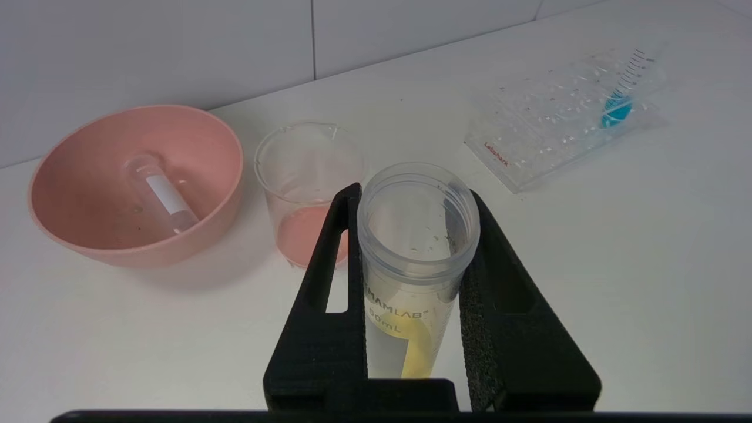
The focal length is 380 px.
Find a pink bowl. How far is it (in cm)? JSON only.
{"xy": [90, 215], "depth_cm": 31.3}
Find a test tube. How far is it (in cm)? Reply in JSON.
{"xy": [163, 203], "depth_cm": 29.8}
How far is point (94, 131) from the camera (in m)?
0.315
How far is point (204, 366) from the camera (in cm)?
28.7
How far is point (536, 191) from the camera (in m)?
0.410
